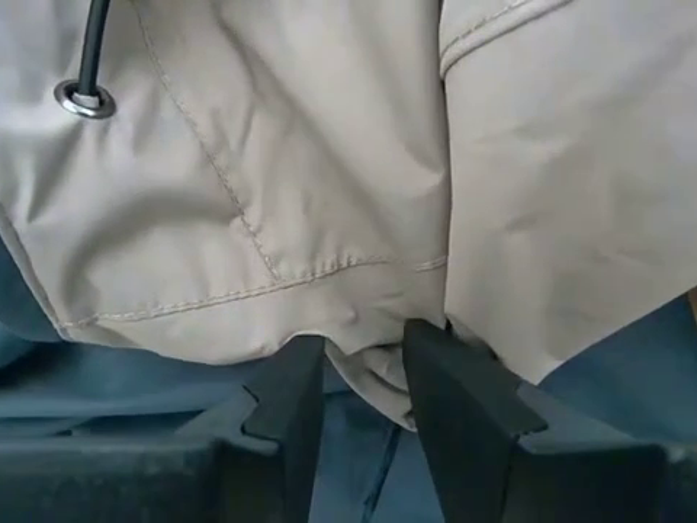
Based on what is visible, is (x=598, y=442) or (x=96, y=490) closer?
(x=96, y=490)

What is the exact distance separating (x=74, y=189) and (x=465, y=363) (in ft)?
0.31

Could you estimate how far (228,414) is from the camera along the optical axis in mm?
63

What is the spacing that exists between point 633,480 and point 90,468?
0.144ft

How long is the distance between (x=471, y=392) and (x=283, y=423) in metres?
0.03

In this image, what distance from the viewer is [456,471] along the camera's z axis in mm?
77

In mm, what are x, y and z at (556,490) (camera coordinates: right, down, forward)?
(23, 25, 52)

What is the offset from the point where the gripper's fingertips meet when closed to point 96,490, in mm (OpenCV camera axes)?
(-23, -4, -77)

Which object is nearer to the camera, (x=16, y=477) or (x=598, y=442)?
(x=16, y=477)

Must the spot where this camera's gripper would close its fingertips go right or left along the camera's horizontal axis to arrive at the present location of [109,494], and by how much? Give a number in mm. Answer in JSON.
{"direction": "left", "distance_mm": 22}

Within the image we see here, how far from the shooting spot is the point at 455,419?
77 mm

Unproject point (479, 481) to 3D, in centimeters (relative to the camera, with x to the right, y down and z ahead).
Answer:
(1.9, 3.2, 6.9)

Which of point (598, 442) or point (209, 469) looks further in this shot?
point (598, 442)

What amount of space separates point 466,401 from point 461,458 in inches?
0.40

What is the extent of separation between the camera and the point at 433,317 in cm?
10.8

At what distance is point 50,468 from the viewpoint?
3.2cm

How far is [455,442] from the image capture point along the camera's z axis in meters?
0.08

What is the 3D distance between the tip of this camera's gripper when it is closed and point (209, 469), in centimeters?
7.8

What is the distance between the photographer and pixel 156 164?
0.11m

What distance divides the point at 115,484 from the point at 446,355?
0.06 m

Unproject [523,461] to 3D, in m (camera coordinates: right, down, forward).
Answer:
(0.021, 0.024, 0.058)

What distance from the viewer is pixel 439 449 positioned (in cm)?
8.4

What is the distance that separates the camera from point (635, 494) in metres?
0.04
